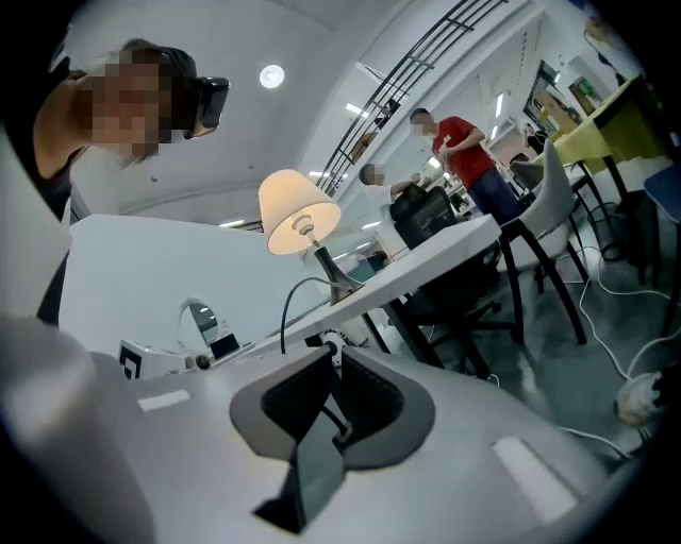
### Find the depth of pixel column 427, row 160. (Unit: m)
3.29 metres.

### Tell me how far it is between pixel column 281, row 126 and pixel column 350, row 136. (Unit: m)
1.94 metres.

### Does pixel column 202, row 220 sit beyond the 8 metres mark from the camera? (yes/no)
No.

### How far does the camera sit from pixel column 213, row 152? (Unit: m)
2.99 metres.

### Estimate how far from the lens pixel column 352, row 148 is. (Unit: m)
3.23 metres.

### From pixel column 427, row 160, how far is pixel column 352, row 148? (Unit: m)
1.91 metres.

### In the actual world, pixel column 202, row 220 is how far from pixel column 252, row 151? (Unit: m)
2.84 metres.

